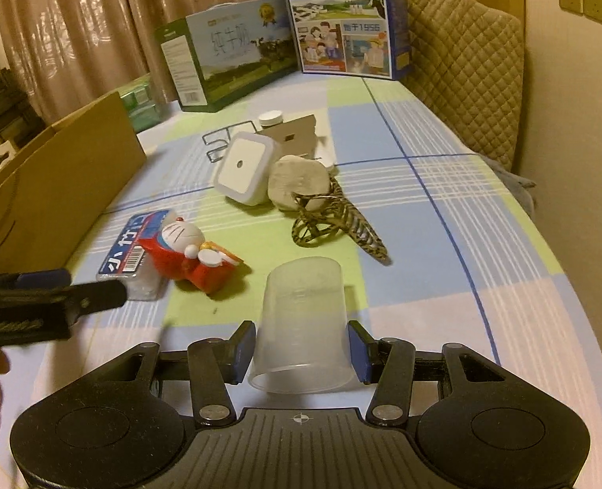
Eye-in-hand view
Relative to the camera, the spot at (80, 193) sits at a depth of 0.293 m.
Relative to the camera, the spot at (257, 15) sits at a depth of 0.467 m.
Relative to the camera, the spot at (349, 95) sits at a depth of 0.450 m.
